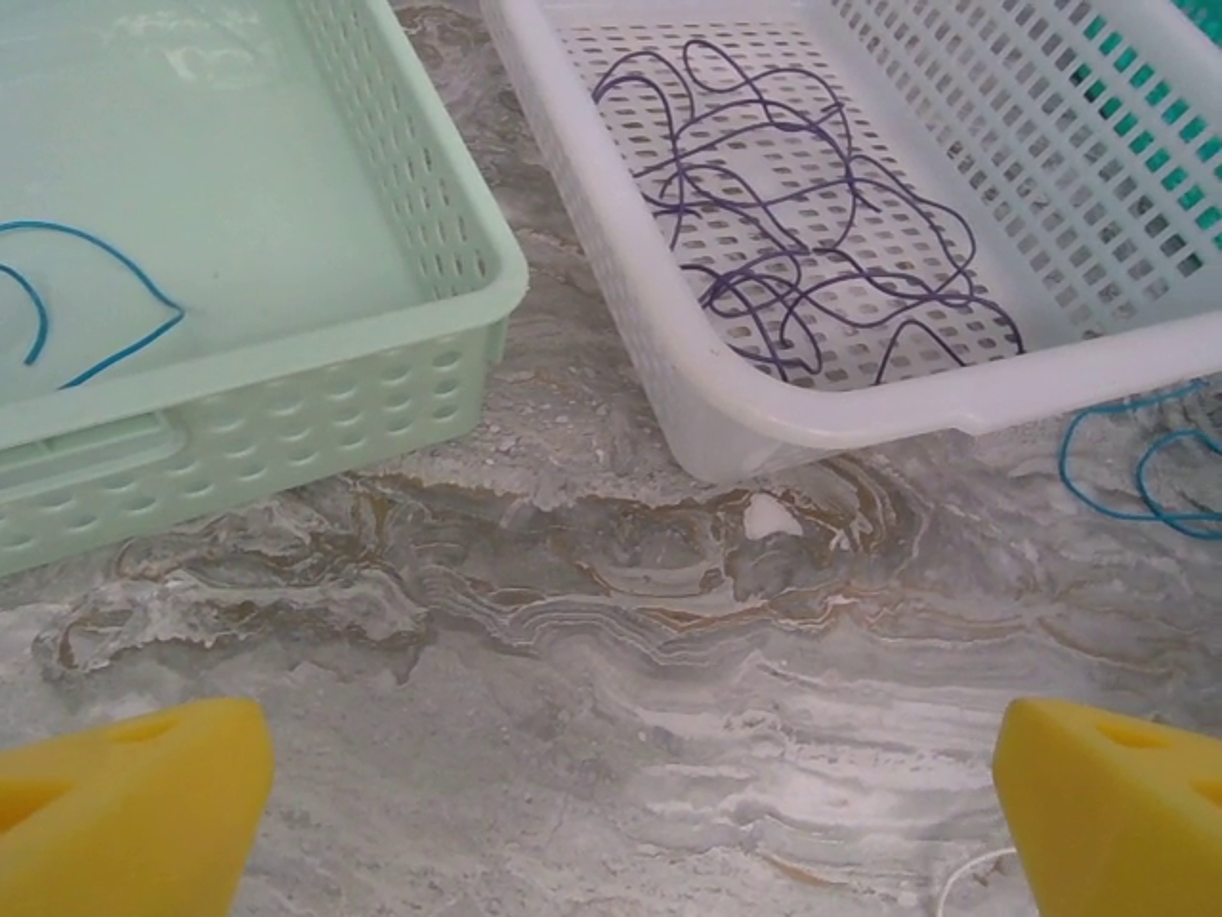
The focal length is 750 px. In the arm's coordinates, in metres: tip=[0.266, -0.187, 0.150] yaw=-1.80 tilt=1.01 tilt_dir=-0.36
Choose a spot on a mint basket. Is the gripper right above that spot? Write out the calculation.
Mint basket: pixel (287, 392)
Where the gripper would land: (529, 838)
Error right in the picture ≈ -0.072 m
Error up in the picture ≈ 0.090 m
Picture right, in the arm's axes = (cos(yaw), sin(yaw)) = (cos(-1.80), sin(-1.80)) = (-0.227, -0.974)
Picture up, in the arm's axes = (-sin(yaw), cos(yaw)) = (0.974, -0.227)
Move = error right · picture right + error up · picture up = -0.072 · (-0.227, -0.974) + 0.090 · (0.974, -0.227) = (0.104, 0.050) m
Target = tip + move = (0.266, -0.187) + (0.104, 0.050) = (0.370, -0.137) m
Distance to move = √(0.104² + 0.050²) = 0.115 m
Lined up (within 0.02 m)? 0.115 ≥ 0.02, so no
